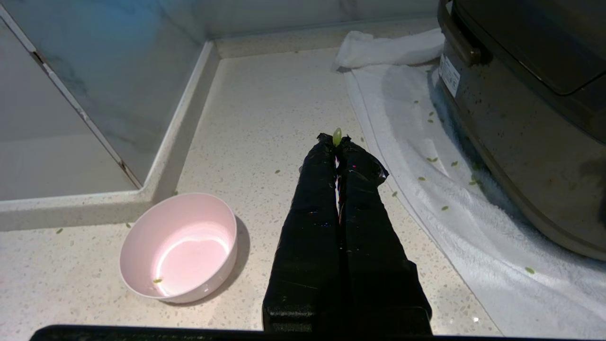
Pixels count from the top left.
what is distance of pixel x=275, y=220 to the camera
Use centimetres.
around 36.5 cm
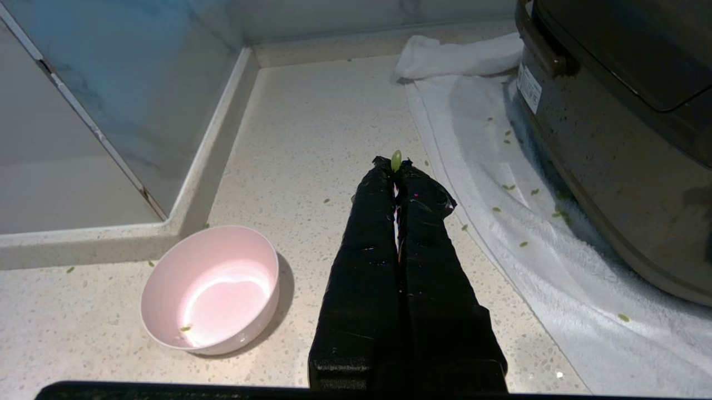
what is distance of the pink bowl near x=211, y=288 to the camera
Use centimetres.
around 35.2 cm
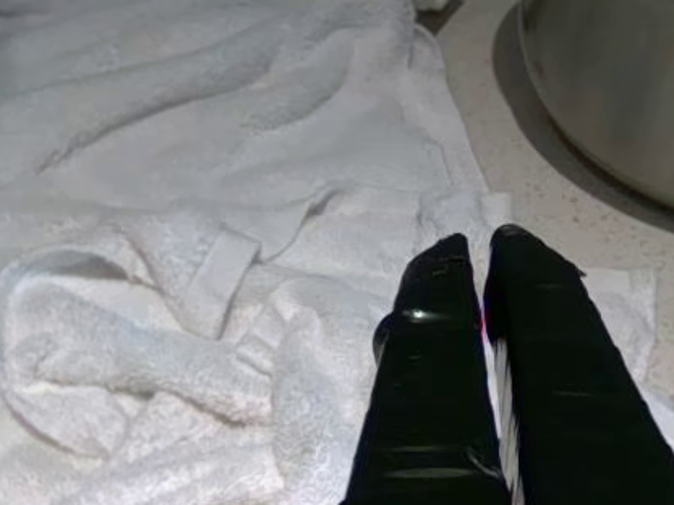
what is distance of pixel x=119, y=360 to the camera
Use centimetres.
around 37.2 cm
